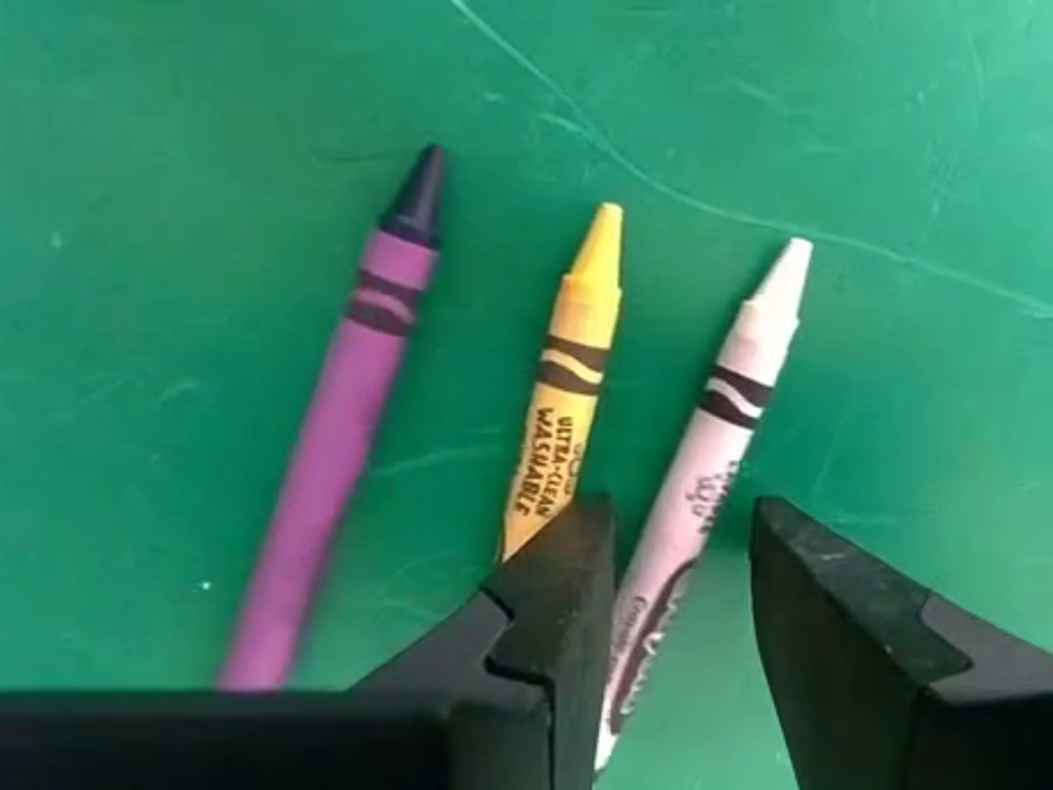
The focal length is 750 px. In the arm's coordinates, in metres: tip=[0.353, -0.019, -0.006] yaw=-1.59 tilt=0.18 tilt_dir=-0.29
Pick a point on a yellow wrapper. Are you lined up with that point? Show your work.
Yellow wrapper: at (554, 438)
Where the gripper would land: (697, 537)
Offset right in the image ≈ -0.020 m
Offset up in the image ≈ 0.017 m
Image right, in the arm's axes = (cos(yaw), sin(yaw)) = (cos(-1.59), sin(-1.59)) = (-0.019, -1.000)
Image up, in the arm's axes = (-sin(yaw), cos(yaw)) = (1.000, -0.019)
Move = offset right × image right + offset up × image up = -0.020 × (-0.019, -1.000) + 0.017 × (1.000, -0.019) = (0.017, 0.020) m
Goal = tip + move = (0.353, -0.019) + (0.017, 0.020) = (0.370, 0.001) m
Length of the move = √(0.017² + 0.020²) = 0.026 m
Lined up (within 0.02 m)? 0.026 ≥ 0.02, so no
